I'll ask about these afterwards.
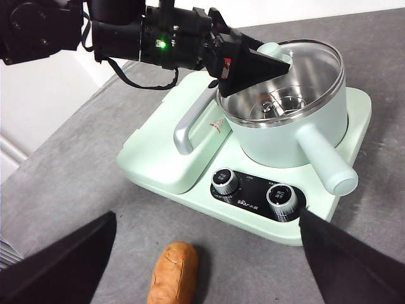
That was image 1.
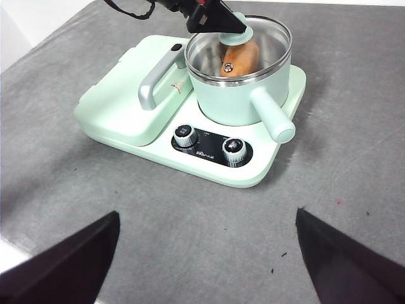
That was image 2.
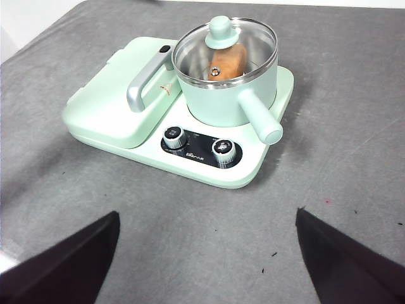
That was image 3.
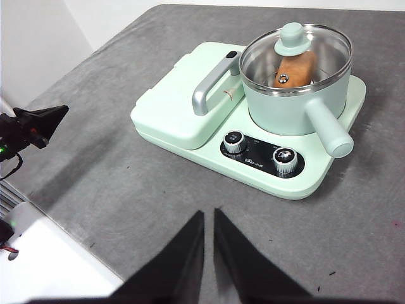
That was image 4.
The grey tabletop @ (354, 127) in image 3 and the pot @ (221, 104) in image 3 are 9.1 in apart.
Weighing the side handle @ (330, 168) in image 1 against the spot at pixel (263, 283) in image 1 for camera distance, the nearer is the side handle @ (330, 168) in image 1.
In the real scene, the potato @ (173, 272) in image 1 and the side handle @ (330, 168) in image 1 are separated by 8.7 in, point to point.
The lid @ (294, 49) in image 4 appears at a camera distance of 15.2 in.
